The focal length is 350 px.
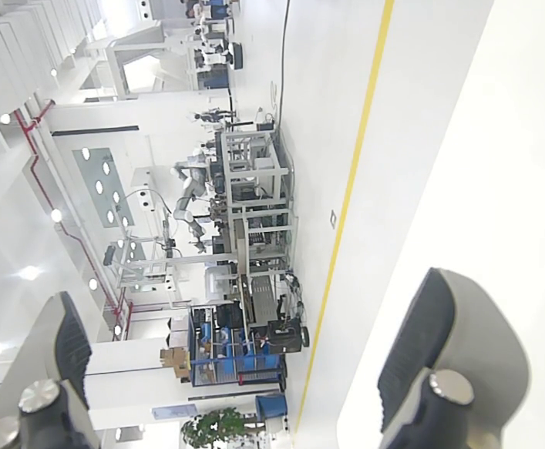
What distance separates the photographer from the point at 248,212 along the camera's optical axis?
429.8 centimetres

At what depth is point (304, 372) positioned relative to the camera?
4293mm

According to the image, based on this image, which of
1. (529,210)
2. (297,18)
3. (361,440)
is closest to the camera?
(529,210)

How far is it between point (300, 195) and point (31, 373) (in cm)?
400.2

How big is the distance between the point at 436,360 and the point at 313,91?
11.043 feet

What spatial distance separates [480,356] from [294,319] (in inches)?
174.59

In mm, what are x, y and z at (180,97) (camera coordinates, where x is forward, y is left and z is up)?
(5769, 1534, 2020)

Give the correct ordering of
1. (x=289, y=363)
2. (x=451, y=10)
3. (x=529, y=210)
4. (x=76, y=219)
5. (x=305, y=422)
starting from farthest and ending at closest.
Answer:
(x=76, y=219) > (x=289, y=363) > (x=305, y=422) > (x=451, y=10) > (x=529, y=210)

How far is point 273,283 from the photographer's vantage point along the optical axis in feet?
16.25

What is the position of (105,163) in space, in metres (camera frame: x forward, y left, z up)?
(6.070, 3.035, 1.051)

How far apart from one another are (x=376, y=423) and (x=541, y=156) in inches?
19.08

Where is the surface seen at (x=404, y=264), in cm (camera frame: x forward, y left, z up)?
(46.5, -17.0, -5.7)

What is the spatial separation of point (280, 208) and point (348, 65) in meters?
2.26

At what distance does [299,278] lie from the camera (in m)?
4.44

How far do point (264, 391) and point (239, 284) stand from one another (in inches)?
87.79

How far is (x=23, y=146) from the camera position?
4752mm

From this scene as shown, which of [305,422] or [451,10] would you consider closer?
[451,10]

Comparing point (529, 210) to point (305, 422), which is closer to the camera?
point (529, 210)

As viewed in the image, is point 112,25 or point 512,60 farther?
point 112,25

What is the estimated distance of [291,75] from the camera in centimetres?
378.2

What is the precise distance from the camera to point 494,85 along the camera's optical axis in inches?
12.49

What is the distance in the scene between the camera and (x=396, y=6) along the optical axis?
191.0 cm

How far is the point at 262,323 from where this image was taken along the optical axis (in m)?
4.54
